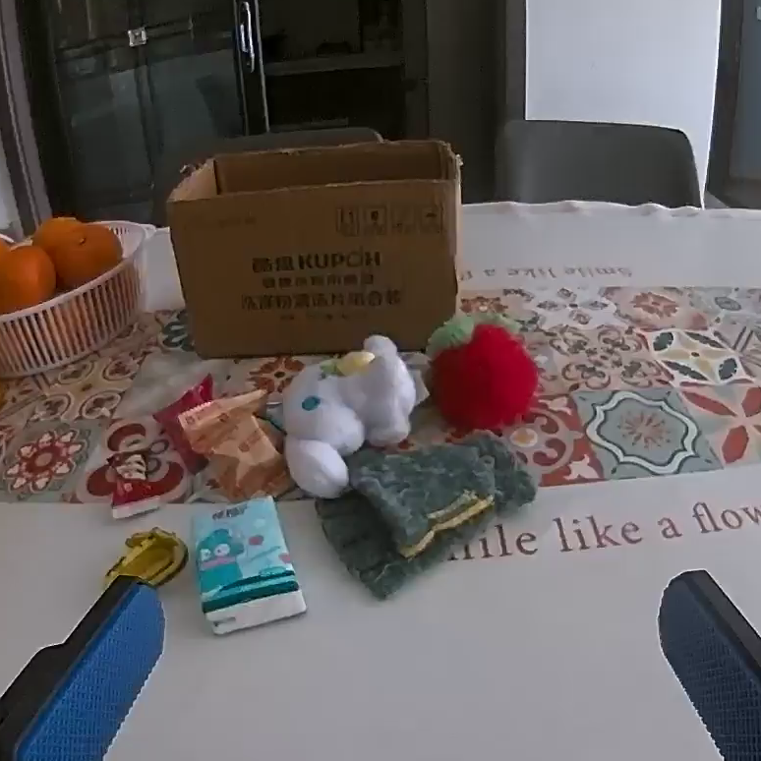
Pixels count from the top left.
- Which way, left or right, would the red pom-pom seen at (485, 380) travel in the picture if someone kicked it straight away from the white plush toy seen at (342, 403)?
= right
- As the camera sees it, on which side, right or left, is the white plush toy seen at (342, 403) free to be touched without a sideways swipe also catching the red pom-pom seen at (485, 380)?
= left
